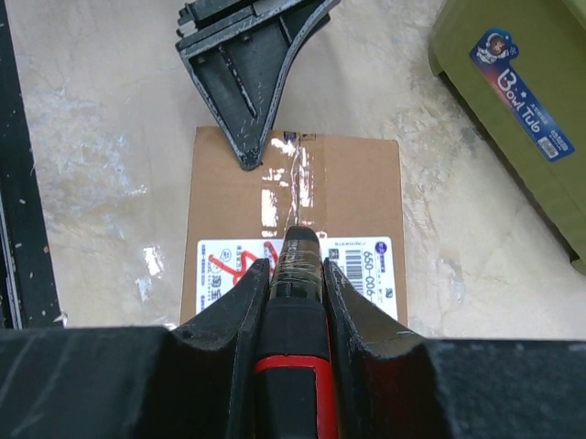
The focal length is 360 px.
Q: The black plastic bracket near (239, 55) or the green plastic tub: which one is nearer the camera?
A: The black plastic bracket.
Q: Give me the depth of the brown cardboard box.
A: Looks like 24.6 centimetres.
